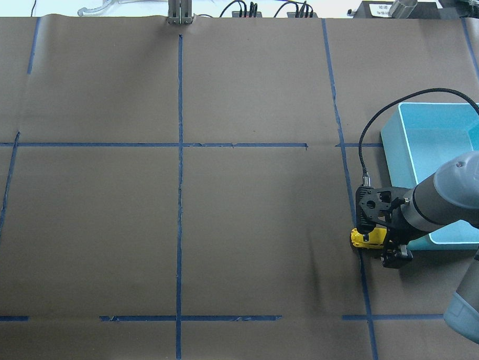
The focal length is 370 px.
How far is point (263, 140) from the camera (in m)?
0.903
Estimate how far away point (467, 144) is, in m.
0.900
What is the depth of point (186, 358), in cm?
72.6
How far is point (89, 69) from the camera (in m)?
0.975
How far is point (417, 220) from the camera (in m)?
0.578
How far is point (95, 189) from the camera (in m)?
0.855
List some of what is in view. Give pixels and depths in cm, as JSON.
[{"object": "silver metal cup", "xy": [399, 9], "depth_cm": 107.7}, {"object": "black power strip", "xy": [253, 11], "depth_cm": 112.6}, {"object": "aluminium frame post", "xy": [180, 12], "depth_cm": 99.3}]
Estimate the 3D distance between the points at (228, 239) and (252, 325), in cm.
18.5
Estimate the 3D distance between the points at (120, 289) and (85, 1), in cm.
94.4
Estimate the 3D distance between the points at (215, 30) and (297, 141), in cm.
40.2
